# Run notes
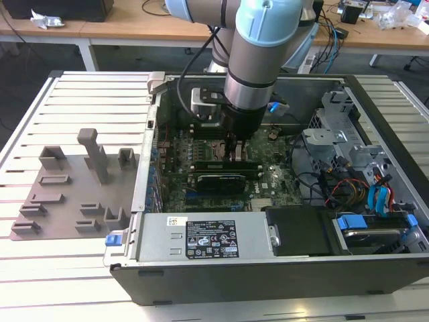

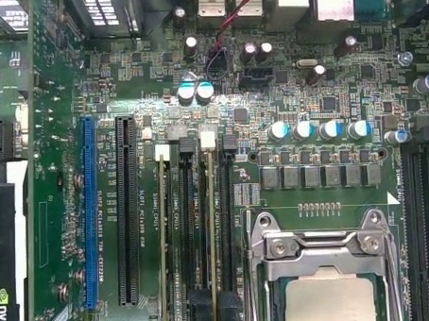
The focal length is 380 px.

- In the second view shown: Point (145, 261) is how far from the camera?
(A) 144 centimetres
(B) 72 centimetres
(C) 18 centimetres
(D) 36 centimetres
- C
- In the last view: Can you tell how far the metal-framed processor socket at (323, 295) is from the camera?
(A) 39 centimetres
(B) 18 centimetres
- B
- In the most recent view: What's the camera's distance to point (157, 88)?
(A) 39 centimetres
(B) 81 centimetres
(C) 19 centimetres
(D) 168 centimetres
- C
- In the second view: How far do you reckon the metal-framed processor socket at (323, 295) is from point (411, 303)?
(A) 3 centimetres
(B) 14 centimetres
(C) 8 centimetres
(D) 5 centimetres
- D
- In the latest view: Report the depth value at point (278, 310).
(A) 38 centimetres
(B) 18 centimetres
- B
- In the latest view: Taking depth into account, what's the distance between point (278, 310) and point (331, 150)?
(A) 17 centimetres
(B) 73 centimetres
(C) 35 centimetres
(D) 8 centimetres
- D
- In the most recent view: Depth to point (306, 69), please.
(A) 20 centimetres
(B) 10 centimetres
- A
